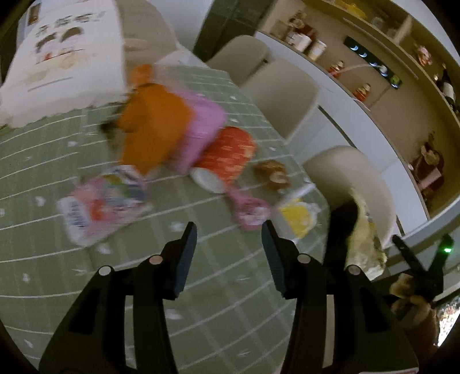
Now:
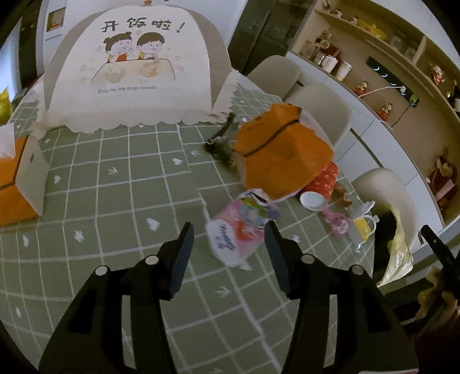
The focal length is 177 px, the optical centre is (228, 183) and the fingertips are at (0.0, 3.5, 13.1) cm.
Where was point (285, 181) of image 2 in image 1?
[149, 154]
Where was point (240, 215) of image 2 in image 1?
[98, 193]
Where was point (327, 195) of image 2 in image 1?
[222, 171]
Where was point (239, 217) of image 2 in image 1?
[96, 196]
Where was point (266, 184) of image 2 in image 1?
[138, 160]
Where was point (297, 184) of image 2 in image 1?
[156, 156]
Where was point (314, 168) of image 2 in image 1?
[169, 136]
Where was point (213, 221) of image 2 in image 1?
[63, 198]
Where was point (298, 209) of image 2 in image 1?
[192, 190]
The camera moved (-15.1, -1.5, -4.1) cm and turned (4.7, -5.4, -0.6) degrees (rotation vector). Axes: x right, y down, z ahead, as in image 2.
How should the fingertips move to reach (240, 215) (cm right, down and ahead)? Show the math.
Same point in image 1: (98, 193)
Lens distortion: too large to triangulate
Depth ≈ 21.7 cm
Right of the camera = (x - centre x) * depth / focal length = (240 - 228) * 21.7 / 177 = 1.5 cm
Down from the camera = (y - centre y) * depth / focal length = (215 - 183) * 21.7 / 177 = 3.9 cm
From the fingertips = (right, down, depth) - fingertips = (1.5, 3.9, 21.7) - (0.0, 3.5, 13.1) = (1.5, 0.4, 8.6) cm
Between the fingers? no
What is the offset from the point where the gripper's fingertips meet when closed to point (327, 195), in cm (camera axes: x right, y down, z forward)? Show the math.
Same point in image 1: (222, 171)
Lens distortion: too large to triangulate
Depth ≈ 26.2 cm
Right of the camera ≈ 16.6 cm
Down from the camera ≈ 1.9 cm
From the fingertips = (right, down, depth) - fingertips = (16.6, 1.9, 26.2) - (0.0, 3.5, 13.1) = (16.6, -1.6, 13.1) cm
Between the fingers? no
